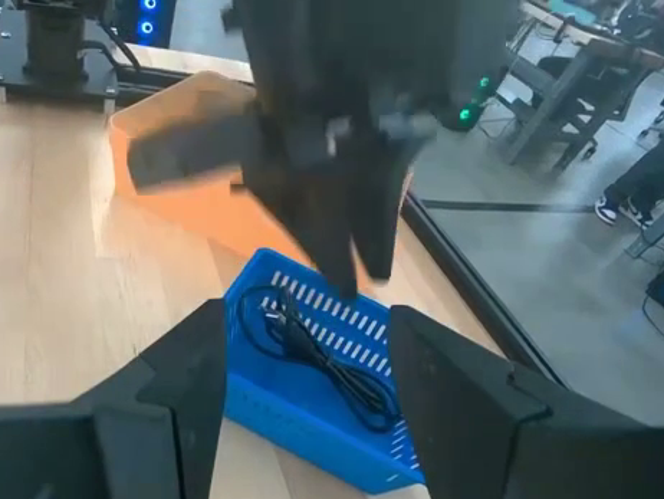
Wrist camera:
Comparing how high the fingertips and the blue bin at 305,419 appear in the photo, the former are higher.
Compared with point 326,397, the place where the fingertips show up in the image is higher.
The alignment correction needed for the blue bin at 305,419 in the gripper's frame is 0.6 centimeters to the right and 11.2 centimeters down.
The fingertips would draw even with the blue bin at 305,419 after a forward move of 10.8 centimeters.
